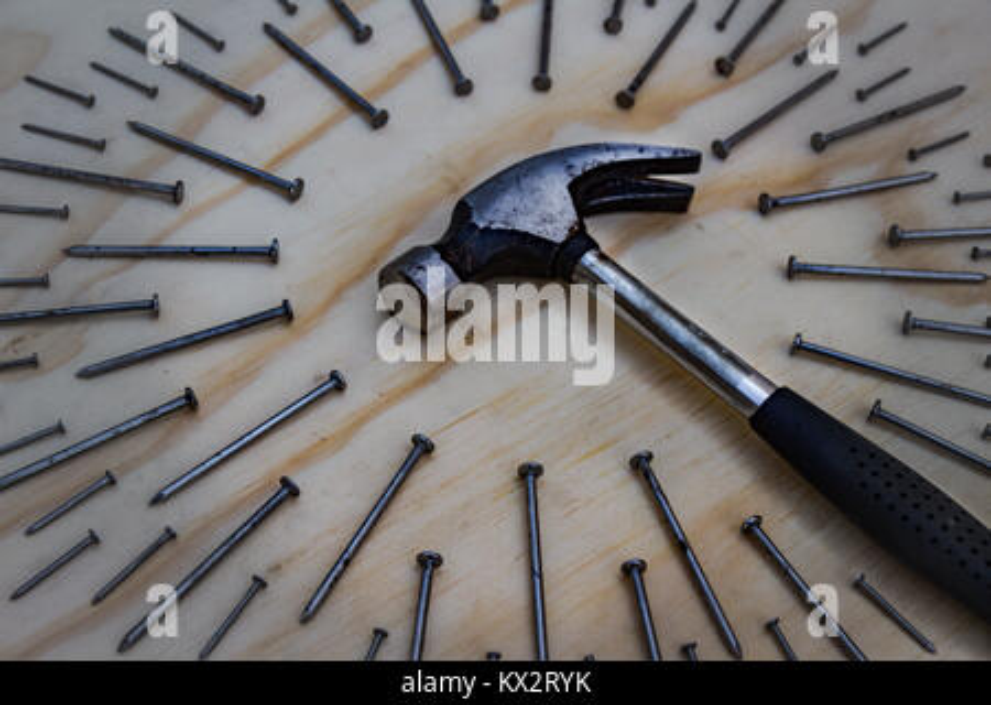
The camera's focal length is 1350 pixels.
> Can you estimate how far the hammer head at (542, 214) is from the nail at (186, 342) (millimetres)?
147 millimeters
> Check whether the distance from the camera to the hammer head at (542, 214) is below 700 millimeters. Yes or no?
yes
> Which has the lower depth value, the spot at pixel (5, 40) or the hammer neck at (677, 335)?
the hammer neck at (677, 335)
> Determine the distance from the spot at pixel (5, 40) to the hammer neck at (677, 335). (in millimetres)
328 millimeters
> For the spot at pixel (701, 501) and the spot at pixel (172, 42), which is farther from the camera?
the spot at pixel (172, 42)
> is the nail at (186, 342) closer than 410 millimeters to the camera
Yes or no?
no
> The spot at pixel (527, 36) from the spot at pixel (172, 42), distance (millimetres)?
157 millimeters
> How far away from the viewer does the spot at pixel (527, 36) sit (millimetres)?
605 millimeters
